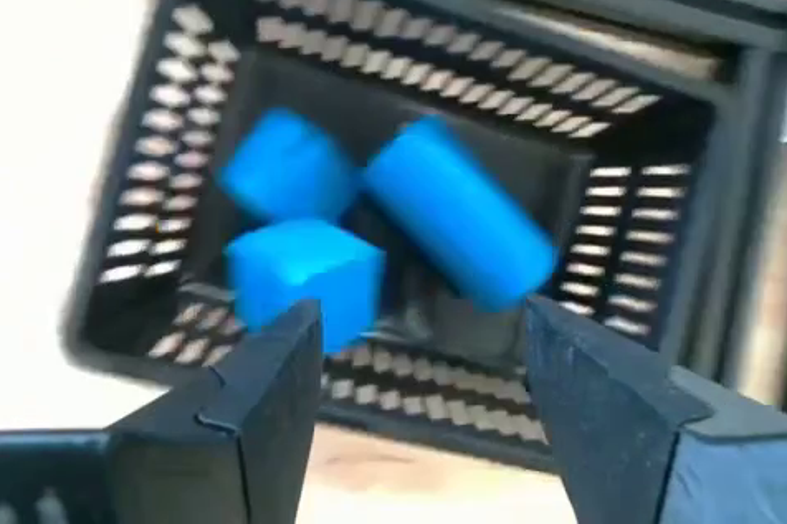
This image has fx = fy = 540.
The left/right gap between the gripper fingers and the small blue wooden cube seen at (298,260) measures 3 centimeters left.
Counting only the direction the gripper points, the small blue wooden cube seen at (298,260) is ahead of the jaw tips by 2 centimeters.
